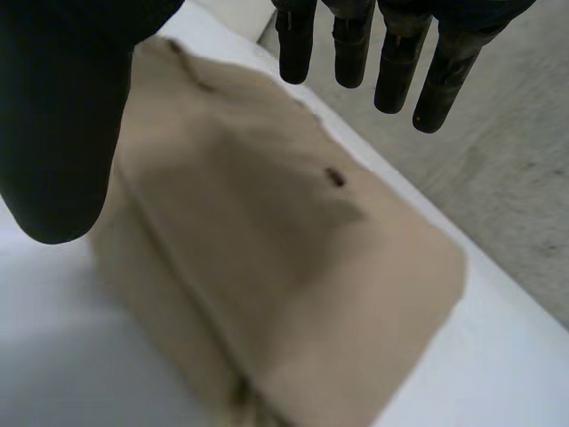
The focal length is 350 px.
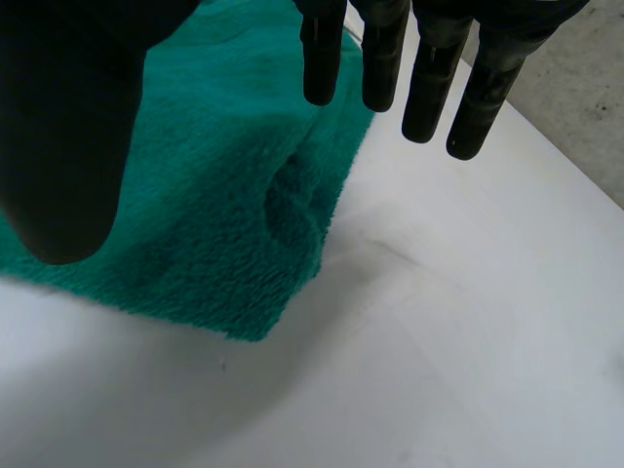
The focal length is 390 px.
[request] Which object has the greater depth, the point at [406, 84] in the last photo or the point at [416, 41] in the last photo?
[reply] point at [416, 41] in the last photo
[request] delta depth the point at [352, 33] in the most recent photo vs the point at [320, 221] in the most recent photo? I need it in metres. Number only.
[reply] 0.222
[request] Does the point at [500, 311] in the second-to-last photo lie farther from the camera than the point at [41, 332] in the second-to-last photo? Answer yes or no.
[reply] Yes.
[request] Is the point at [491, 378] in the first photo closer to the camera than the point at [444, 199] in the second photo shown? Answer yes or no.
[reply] Yes.
